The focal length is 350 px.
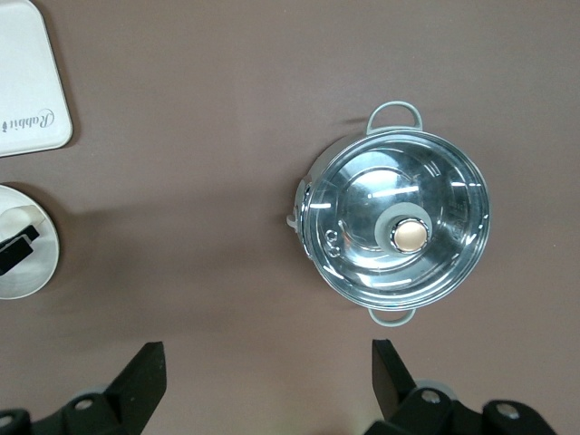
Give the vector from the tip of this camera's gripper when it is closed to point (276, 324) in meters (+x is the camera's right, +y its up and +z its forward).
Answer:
(-0.017, -0.132, 0.471)

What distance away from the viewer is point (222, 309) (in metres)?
0.630

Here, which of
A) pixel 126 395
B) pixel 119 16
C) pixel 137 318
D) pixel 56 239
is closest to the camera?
pixel 126 395

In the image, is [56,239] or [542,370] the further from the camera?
[542,370]

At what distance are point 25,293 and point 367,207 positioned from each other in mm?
595

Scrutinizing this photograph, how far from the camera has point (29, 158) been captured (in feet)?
1.877

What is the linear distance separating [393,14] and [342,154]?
0.845ft

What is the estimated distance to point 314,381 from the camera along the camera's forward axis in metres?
0.661

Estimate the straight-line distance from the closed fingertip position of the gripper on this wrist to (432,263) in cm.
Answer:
41.7

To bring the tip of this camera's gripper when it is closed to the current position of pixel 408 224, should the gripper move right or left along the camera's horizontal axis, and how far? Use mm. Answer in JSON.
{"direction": "right", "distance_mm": 145}

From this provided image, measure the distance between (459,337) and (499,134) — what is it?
1.192 feet

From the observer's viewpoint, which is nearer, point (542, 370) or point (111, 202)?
point (111, 202)

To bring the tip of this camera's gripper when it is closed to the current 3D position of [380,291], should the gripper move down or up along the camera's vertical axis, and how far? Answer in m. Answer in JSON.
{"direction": "down", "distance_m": 0.044}

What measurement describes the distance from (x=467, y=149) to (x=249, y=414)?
2.051 feet

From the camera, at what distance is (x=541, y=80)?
0.541 metres

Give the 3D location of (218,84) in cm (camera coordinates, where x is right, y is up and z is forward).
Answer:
(-11.5, 21.0, 54.7)

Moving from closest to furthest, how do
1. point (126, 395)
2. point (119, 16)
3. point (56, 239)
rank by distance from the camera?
1. point (126, 395)
2. point (119, 16)
3. point (56, 239)

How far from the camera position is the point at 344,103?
55.2 cm

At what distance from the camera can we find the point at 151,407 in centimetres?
13.3

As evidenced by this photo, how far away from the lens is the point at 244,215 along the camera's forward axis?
1.942 feet

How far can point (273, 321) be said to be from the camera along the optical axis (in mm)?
634

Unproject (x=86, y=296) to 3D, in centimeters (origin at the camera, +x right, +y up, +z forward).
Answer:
(-37.0, -14.0, 62.6)

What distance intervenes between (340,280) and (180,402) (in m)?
0.433

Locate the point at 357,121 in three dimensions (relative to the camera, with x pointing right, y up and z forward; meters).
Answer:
(0.104, 0.154, 0.558)

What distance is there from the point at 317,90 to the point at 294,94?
36mm

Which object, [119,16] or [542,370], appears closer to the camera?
[119,16]

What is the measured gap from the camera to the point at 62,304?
24.77 inches
